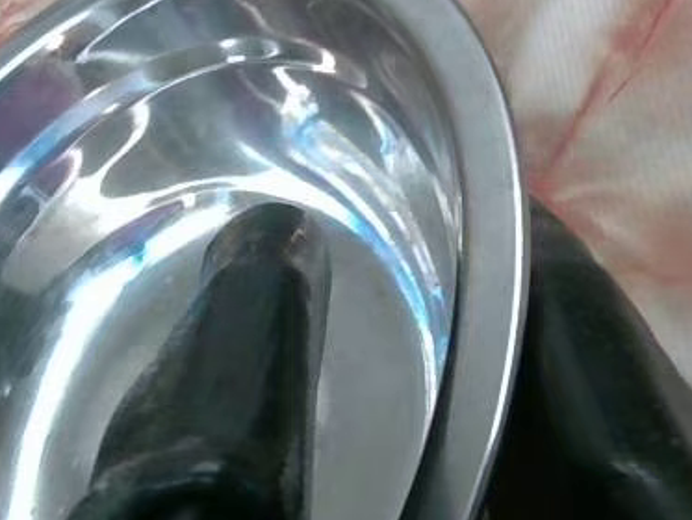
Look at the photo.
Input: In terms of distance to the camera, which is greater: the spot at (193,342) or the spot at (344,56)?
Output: The spot at (344,56).
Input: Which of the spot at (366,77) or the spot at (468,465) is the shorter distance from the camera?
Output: The spot at (468,465).
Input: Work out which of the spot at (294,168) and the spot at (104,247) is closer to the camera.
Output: The spot at (294,168).
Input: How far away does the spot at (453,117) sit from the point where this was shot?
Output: About 8.7 centimetres.
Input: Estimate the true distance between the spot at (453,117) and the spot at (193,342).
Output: About 4.0 centimetres.
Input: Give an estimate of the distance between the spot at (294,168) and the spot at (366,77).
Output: About 2.8 centimetres.
